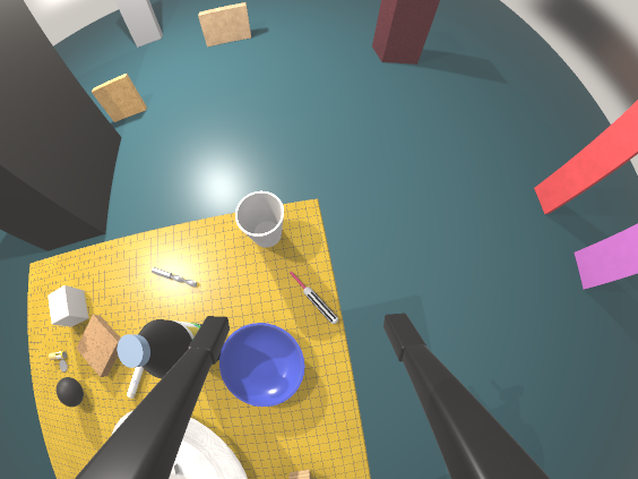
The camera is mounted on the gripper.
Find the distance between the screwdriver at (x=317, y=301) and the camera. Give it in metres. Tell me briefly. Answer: About 0.385 m.
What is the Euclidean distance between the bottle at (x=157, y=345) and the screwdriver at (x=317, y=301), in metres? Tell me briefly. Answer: I get 0.228 m.
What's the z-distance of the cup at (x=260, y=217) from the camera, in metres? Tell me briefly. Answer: 0.418 m or so.
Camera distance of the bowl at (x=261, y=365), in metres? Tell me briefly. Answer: About 0.358 m.
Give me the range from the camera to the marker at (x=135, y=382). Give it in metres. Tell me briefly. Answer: 0.324 m or so.
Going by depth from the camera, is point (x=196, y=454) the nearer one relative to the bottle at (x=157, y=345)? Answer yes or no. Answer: No.
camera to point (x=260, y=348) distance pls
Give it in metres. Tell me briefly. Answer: Estimated at 0.366 m.
